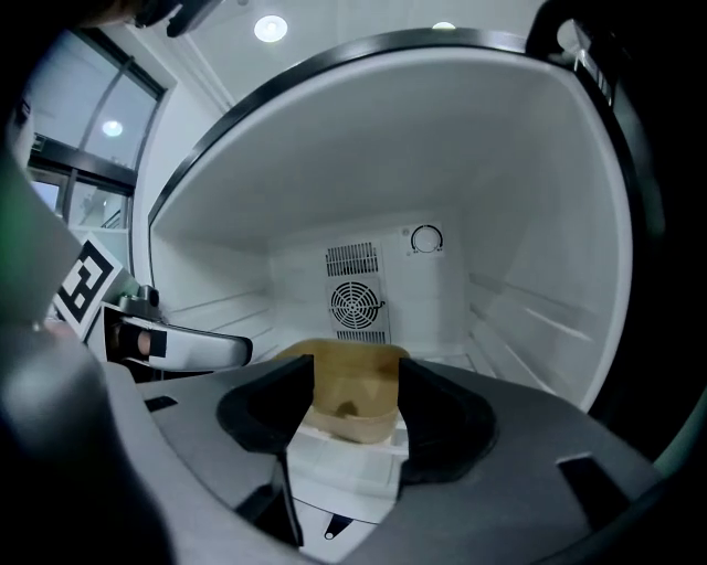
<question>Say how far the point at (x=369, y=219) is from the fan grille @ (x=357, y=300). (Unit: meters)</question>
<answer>~0.128 m</answer>
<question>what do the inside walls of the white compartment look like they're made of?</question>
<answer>they look like smooth white plastic.</answer>
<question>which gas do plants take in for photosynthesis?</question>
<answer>carbon dioxide</answer>
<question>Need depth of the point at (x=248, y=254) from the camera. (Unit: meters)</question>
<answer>~0.271 m</answer>
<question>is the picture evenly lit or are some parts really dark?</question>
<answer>the middle is well lit, but the edges and corners are very dark in places.</answer>
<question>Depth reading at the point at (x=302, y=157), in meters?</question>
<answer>~0.094 m</answer>
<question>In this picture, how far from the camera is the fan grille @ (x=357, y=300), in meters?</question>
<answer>~0.262 m</answer>
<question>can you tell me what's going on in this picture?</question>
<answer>a gripper with dark fingers is reaching toward a tan container inside a white, fridge-like compartment with a vent and a dial on its back wall.</answer>
